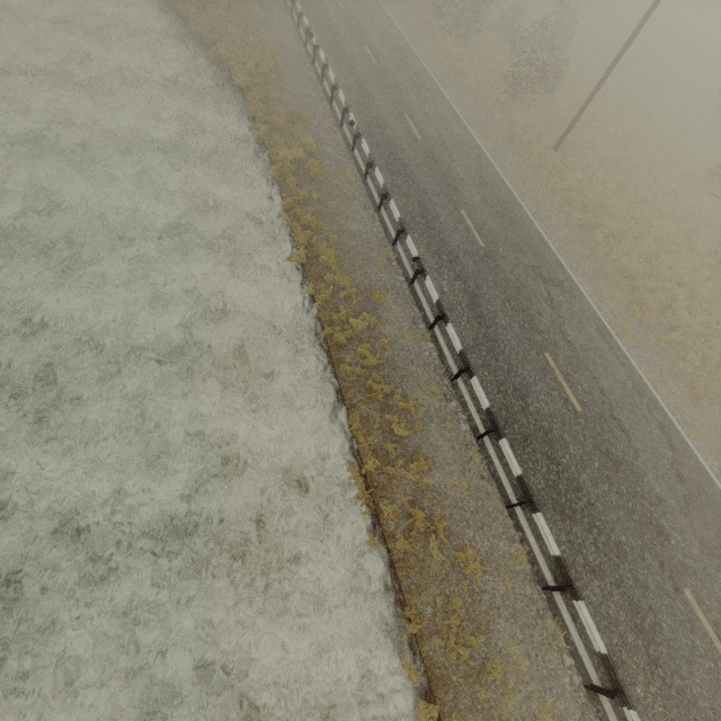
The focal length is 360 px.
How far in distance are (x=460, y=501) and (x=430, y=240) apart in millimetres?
9919

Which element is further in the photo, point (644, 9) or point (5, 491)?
point (644, 9)

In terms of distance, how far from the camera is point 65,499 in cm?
873

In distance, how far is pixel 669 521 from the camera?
1052 cm

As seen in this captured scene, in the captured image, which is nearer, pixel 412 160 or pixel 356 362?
pixel 356 362

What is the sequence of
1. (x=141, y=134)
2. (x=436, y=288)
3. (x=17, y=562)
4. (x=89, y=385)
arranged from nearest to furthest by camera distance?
(x=17, y=562)
(x=89, y=385)
(x=436, y=288)
(x=141, y=134)

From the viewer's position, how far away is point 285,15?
22.7 m

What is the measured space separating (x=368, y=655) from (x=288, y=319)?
31.2 feet

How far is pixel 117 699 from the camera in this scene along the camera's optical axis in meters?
7.27

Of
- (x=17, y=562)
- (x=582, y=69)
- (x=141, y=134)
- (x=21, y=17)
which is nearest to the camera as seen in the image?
(x=17, y=562)

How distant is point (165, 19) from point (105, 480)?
25.2 m

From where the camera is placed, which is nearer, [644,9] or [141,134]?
[141,134]

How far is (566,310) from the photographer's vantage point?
14094 millimetres

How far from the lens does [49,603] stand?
7.77 metres

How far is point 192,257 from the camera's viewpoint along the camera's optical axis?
12961mm

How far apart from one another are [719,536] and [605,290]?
9.59 m

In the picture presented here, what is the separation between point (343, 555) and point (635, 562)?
26.0 feet

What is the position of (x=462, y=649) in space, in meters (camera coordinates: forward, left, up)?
(8.15, -2.30, -6.53)

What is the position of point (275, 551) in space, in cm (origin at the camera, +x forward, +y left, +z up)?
(903, 213, -478)

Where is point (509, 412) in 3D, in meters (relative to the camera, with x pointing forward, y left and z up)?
(11.34, -4.70, -1.65)

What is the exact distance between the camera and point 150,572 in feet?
27.4

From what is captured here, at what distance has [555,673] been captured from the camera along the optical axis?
27.6ft
